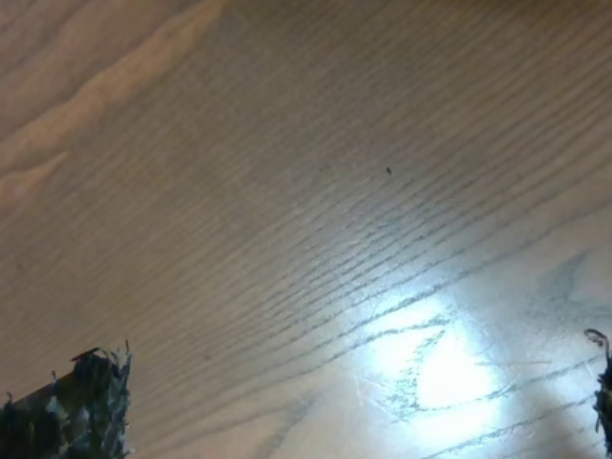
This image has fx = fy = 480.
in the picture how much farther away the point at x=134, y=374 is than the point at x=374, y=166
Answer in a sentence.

It's 6.4 cm farther away.

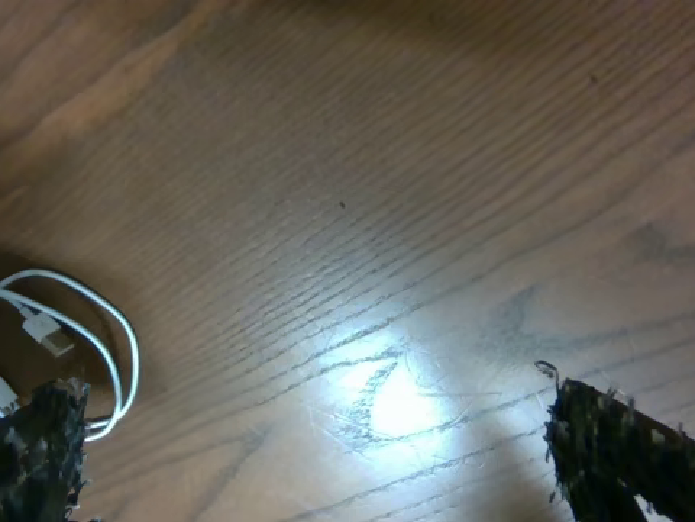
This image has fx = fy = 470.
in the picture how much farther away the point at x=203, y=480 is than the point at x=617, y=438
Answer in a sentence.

It's 19.4 cm farther away.

